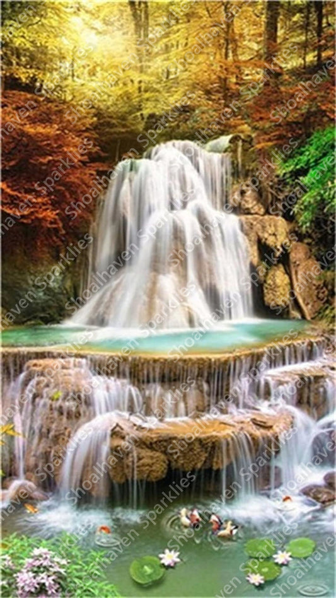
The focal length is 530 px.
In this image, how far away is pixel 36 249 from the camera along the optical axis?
7391mm

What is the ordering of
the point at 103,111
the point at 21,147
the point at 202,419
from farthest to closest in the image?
the point at 103,111 > the point at 21,147 > the point at 202,419

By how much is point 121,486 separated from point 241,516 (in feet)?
3.31

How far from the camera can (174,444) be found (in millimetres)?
4293

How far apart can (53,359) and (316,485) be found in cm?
262

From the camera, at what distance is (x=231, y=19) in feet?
31.4

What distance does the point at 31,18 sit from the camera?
25.7ft

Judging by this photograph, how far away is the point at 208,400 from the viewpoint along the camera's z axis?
4918mm

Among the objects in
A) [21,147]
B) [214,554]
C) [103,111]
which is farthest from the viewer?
[103,111]

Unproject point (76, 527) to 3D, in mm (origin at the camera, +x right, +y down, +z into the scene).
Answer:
(-703, 1757, 4090)

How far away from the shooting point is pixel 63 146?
7.13 meters

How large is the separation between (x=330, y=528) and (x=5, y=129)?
572 centimetres

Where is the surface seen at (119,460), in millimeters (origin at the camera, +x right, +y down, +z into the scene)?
(-395, 1315, 4328)

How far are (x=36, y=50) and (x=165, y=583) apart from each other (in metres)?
7.40

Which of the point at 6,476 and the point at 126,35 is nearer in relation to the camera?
the point at 6,476

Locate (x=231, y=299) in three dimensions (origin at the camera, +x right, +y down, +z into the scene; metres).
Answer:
(0.87, 0.01, 7.33)

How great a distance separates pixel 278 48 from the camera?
364 inches

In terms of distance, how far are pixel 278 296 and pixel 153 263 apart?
1822 mm

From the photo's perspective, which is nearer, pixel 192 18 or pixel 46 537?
pixel 46 537

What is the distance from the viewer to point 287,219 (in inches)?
315

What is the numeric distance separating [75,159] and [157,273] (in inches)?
75.9

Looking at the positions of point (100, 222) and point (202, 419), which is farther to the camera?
point (100, 222)

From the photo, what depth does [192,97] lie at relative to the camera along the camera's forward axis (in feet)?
31.6
